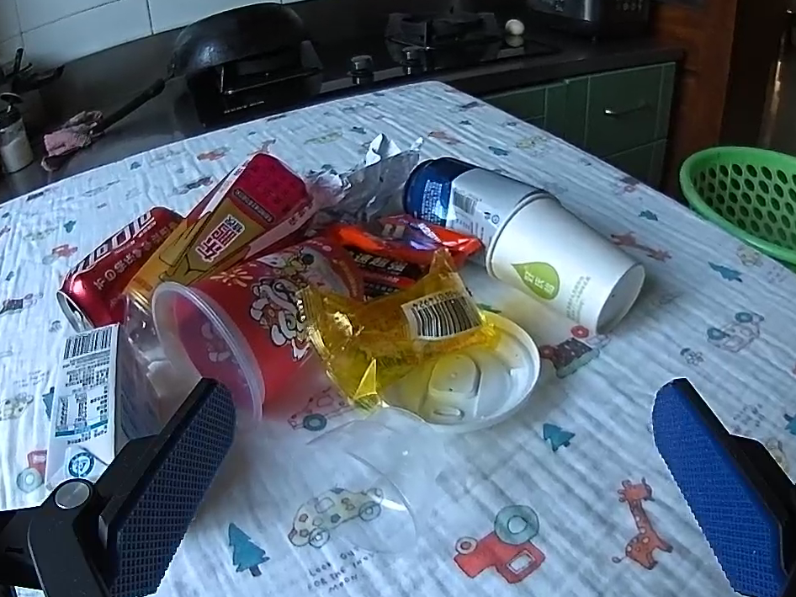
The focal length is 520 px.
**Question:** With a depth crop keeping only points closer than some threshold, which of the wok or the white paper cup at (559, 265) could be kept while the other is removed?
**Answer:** The white paper cup.

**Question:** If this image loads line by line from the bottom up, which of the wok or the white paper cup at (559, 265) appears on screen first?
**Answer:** The white paper cup.

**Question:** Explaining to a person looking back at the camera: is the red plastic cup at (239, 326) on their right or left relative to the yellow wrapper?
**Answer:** Right.

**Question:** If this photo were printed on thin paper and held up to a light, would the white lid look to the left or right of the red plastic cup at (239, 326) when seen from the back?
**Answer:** Left.

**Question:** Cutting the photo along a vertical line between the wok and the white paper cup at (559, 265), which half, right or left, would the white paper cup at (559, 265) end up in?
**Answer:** Right.

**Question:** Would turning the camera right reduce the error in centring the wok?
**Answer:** No.

